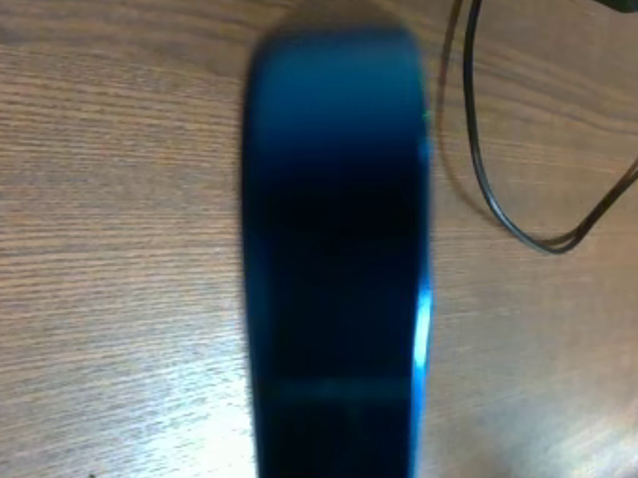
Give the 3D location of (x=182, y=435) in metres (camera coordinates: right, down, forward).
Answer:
(-0.053, 0.076, 0.235)

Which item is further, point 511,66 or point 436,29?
point 511,66

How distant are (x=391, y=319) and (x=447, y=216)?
0.276 metres

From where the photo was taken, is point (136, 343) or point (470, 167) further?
point (470, 167)

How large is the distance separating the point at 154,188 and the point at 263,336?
17.8cm

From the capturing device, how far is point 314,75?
0.150 feet

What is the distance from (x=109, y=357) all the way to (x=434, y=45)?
0.663ft

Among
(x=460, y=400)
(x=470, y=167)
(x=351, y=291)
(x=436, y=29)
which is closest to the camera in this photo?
(x=351, y=291)

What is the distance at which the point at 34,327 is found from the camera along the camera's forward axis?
196 millimetres

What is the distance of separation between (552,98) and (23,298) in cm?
30.6

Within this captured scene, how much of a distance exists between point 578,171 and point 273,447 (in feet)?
1.283

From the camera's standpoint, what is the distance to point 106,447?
21.5 centimetres

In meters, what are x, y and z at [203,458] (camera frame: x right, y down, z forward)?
(-0.046, 0.088, 0.242)

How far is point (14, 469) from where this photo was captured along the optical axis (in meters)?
0.197

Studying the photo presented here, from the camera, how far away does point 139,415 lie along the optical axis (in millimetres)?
222

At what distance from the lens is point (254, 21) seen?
0.232 meters

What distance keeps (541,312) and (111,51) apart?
0.998 feet

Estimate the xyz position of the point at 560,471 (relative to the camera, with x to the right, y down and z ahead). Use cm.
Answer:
(18.1, 17.5, 44.3)

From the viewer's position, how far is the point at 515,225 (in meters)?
0.357

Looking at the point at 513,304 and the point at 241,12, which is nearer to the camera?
the point at 241,12

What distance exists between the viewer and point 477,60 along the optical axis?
0.316 metres

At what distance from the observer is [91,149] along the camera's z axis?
0.200 meters

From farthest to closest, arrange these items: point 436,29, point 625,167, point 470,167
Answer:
point 625,167 > point 470,167 > point 436,29
